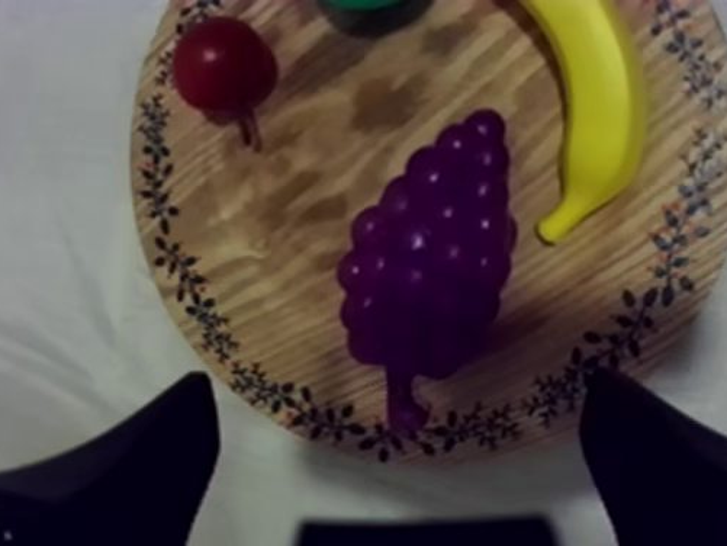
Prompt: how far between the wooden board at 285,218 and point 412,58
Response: 10.6 cm

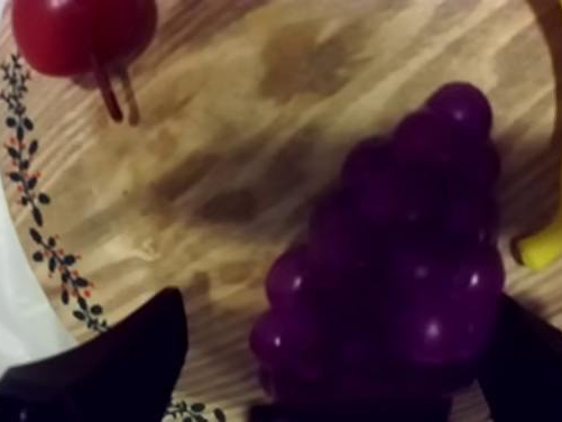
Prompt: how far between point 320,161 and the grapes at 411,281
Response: 6.3 cm

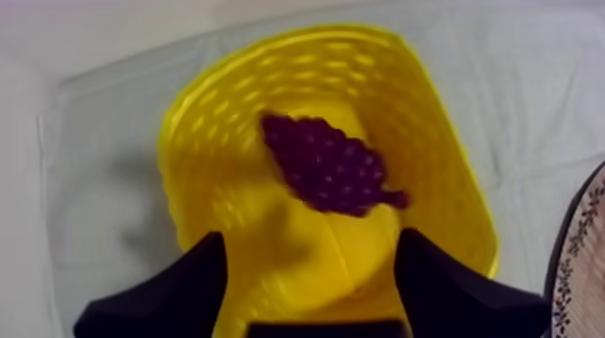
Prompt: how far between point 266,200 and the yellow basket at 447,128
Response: 17.9 cm

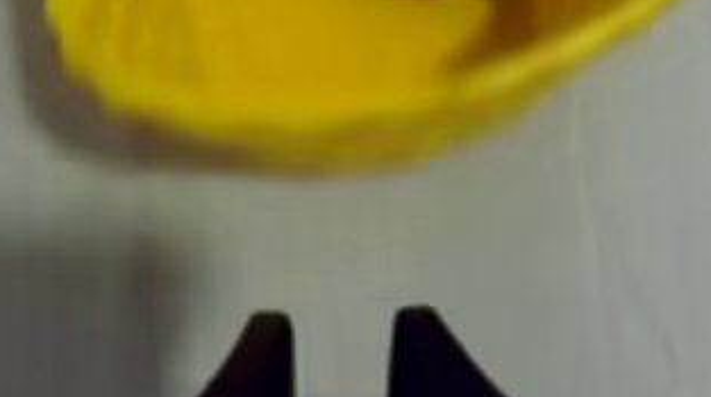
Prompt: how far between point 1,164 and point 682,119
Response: 27.1 cm

